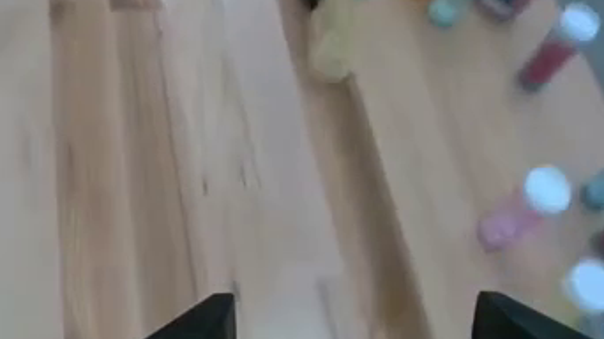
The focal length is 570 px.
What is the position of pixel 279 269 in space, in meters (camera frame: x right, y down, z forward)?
(-0.014, 0.065, 0.369)

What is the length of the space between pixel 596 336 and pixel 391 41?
24.0 centimetres

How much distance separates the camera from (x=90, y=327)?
32.7 cm

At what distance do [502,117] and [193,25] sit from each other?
0.798 ft

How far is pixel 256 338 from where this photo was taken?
0.343m

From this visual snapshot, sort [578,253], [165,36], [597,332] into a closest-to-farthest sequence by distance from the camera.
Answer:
[597,332] → [578,253] → [165,36]

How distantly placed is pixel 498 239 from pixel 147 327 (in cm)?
21.9

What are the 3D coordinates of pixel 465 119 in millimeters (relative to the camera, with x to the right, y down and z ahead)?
(114, -34, 403)

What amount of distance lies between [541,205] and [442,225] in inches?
2.67

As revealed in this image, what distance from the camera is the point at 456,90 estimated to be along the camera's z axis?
1.360ft

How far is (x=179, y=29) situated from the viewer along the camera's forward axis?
0.452 metres

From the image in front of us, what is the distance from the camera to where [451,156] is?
1.264 feet

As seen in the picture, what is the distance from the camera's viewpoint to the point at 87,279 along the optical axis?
34.1cm

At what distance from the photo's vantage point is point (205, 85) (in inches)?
16.93

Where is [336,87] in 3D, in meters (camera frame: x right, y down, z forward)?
(0.027, -0.063, 0.453)

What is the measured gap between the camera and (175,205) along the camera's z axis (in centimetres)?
37.7

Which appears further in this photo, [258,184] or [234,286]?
[258,184]

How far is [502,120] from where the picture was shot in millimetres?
409

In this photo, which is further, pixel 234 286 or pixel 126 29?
pixel 126 29

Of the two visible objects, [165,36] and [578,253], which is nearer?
[578,253]

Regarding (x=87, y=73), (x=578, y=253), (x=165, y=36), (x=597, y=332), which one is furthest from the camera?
(x=165, y=36)

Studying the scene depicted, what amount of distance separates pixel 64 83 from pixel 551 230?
1.137 feet

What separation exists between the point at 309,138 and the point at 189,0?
0.152 meters
